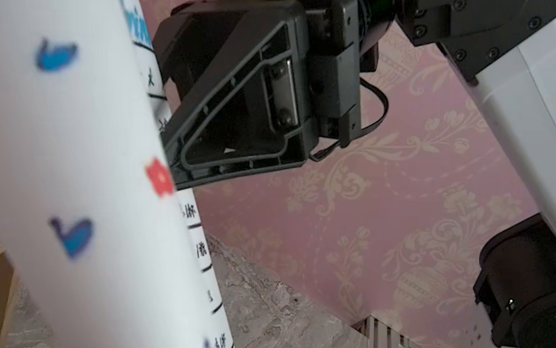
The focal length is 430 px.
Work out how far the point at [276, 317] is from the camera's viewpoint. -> 28.5 inches
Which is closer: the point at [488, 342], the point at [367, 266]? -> The point at [488, 342]
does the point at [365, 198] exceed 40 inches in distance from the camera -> Nope
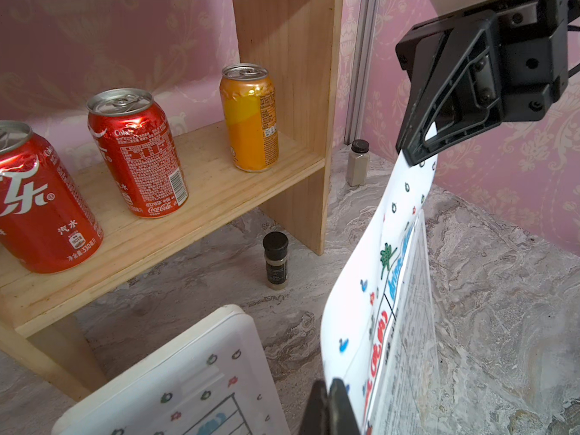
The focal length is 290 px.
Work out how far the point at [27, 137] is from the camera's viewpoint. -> 9.8 inches
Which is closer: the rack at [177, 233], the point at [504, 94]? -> The point at [504, 94]
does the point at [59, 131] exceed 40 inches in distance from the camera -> Nope
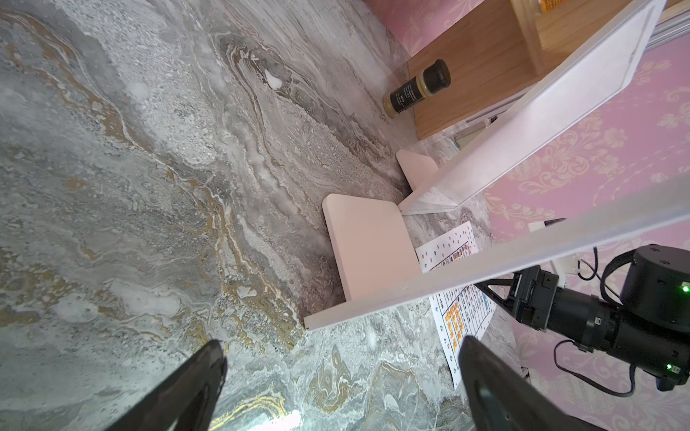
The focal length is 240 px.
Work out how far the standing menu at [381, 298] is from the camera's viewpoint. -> 6.0 inches
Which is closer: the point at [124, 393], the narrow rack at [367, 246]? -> The point at [124, 393]
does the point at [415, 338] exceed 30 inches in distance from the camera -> Nope
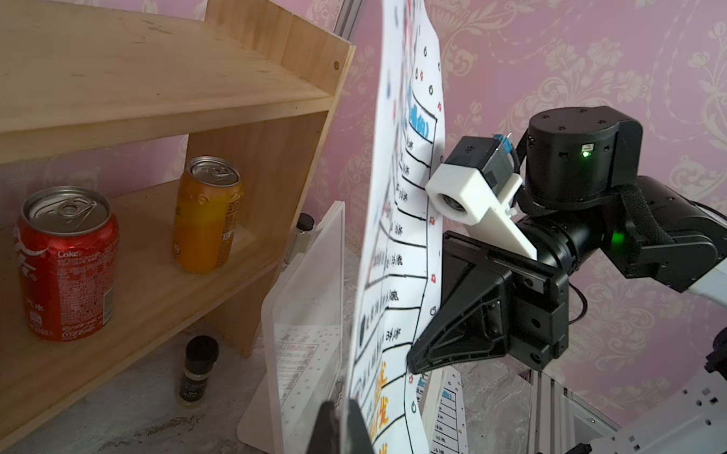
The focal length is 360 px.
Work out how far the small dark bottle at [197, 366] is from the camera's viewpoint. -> 17.9 inches
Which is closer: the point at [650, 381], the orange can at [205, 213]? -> The orange can at [205, 213]
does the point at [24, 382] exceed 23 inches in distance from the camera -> Nope
